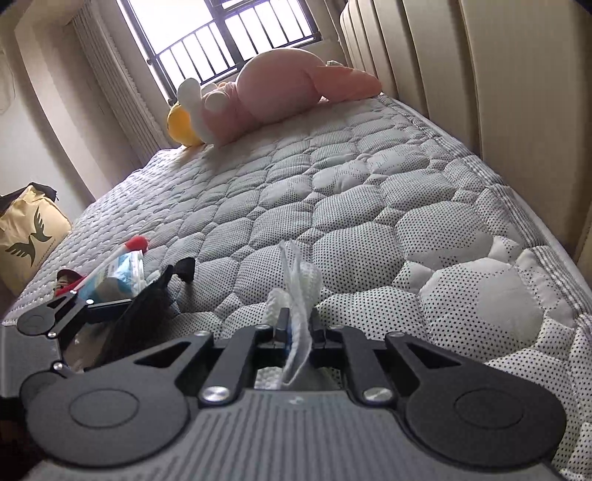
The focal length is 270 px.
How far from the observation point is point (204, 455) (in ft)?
0.122

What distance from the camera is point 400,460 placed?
36mm

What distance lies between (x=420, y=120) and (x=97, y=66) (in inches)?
102.99

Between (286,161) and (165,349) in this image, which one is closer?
(165,349)

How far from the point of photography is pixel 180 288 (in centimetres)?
26.2

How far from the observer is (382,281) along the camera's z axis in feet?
0.589

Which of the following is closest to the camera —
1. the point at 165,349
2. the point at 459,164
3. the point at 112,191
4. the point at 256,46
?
the point at 165,349

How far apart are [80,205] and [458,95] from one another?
2.202 meters

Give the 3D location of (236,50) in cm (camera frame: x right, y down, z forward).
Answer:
(-46.1, -152.9, 169.2)

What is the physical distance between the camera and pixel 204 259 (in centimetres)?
29.0

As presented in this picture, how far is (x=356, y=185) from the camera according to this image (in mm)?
284

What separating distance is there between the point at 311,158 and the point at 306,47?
184.6 centimetres

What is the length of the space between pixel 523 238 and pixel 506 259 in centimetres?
3.2

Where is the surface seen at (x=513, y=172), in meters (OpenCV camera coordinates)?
(0.209, -0.073, 0.197)

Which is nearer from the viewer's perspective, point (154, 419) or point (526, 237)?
point (154, 419)

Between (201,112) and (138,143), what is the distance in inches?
73.33

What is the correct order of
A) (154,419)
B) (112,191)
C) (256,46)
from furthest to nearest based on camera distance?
1. (256,46)
2. (112,191)
3. (154,419)

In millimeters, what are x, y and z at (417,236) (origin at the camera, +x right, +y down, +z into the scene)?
(89, -9, 190)

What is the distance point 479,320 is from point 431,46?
1.164 ft

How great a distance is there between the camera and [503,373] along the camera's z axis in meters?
0.053

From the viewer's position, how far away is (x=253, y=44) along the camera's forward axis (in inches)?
65.57

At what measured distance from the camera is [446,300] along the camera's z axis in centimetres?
14.2

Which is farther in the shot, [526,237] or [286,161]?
[286,161]
